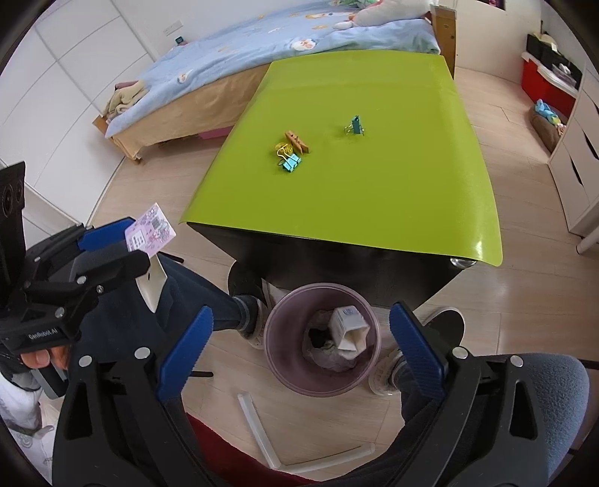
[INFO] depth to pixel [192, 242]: 841 mm.
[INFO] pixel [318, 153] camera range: 309 mm.
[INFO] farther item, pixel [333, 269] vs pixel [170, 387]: Pixel [333, 269].
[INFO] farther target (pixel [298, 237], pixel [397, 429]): Pixel [397, 429].
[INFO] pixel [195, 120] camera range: 871 mm.
